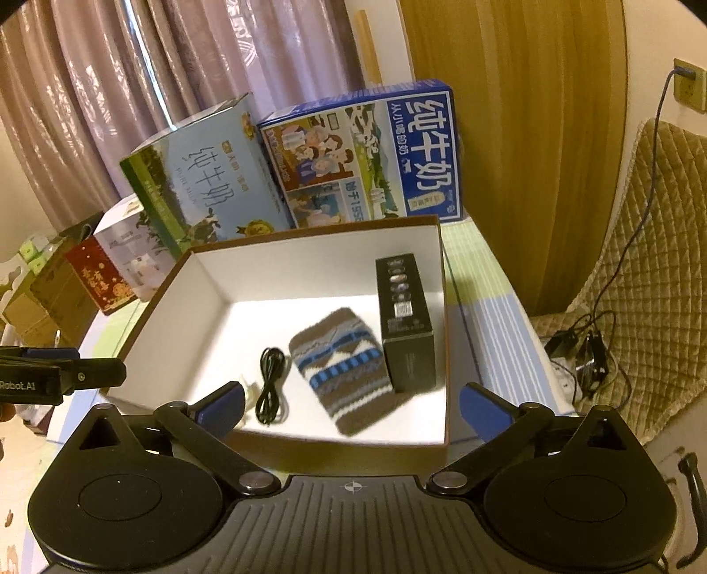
**Question:** Does the black box at (406, 327) appear to the left or to the right of the red packet at (99, 276) in the frame?
**Answer:** Right

**Question:** Against the black box at (406, 327) as a reference, what is the depth of the red packet at (99, 276) relative to the camera? Answer farther or closer.
**Answer:** Farther

**Question:** As the image shows it, is the red packet at (99, 276) left or right of the sock at (337, 355)?
**Answer:** Left

**Question:** Does the black box at (406, 327) exceed the width that fits between gripper fingers opened to 0.03 m?
**Answer:** Yes

**Question:** For the red packet at (99, 276) to reach the sock at (337, 355), which depth direction relative to the camera is needed: farther or closer?
**Answer:** Closer

